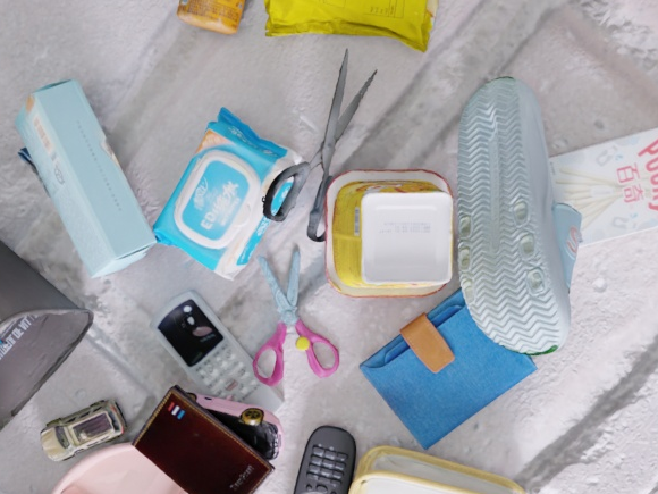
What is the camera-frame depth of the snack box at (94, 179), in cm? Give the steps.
Edge pixels: (36, 90), (124, 268)
Physical span parallel to the image plane ≈ 18.6 cm
Span in pixels = √((124 - 36)² + (268 - 90)²) = 199 px
Focal length ≈ 1040 px
Depth = focal length × physical span / span in pixels = 1040 × 18.6 / 199 = 97.2 cm
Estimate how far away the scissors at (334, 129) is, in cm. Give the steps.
Edge pixels: (372, 73), (318, 242)
Physical span parallel to the image plane ≈ 16.1 cm
Span in pixels = √((372 - 318)² + (242 - 73)²) = 177 px
Depth = focal length × physical span / span in pixels = 1040 × 16.1 / 177 = 94.6 cm
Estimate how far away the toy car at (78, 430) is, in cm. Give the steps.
Edge pixels: (41, 447), (122, 413)
Physical span parallel to the image plane ≈ 8.7 cm
Span in pixels = √((122 - 41)² + (447 - 413)²) = 88 px
Depth = focal length × physical span / span in pixels = 1040 × 8.7 / 88 = 102.8 cm
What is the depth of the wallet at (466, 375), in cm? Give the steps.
Edge pixels: (417, 442), (531, 357)
Physical span parallel to the image plane ≈ 13.1 cm
Span in pixels = √((531 - 417)² + (442 - 357)²) = 142 px
Depth = focal length × physical span / span in pixels = 1040 × 13.1 / 142 = 95.9 cm
